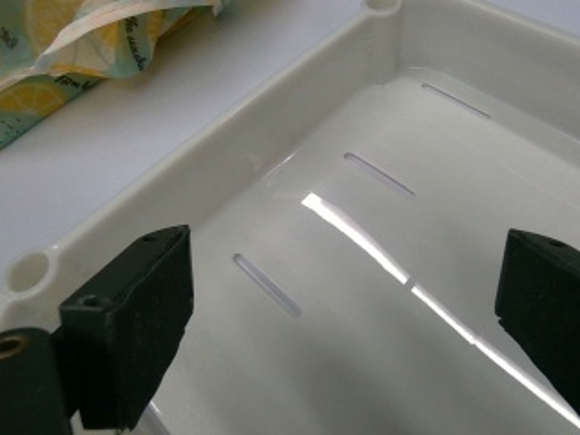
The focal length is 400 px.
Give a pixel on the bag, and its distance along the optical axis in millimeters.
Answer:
(4, 62), 191 millimeters

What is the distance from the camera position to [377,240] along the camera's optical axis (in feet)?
0.478

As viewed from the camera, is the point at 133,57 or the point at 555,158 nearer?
the point at 555,158

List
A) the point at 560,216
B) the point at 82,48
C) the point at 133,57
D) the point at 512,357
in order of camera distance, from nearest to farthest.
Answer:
the point at 512,357
the point at 560,216
the point at 82,48
the point at 133,57

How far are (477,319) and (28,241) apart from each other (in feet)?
0.584

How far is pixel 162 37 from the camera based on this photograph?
0.226 m

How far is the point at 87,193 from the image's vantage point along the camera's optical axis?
0.582ft

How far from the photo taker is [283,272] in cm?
14.5

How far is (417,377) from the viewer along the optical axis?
0.397 feet

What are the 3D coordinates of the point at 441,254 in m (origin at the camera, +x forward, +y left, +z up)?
(0.139, -0.054, -0.013)

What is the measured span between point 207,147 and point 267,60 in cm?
9.0

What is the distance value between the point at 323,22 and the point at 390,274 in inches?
5.87

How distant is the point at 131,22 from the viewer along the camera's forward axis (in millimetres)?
183

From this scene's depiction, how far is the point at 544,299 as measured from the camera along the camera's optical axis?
76 mm

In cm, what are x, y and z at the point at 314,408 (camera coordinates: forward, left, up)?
(12.1, -0.8, -5.9)

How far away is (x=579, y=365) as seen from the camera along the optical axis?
0.225 feet

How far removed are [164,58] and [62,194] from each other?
92 millimetres

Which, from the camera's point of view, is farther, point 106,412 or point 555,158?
point 555,158
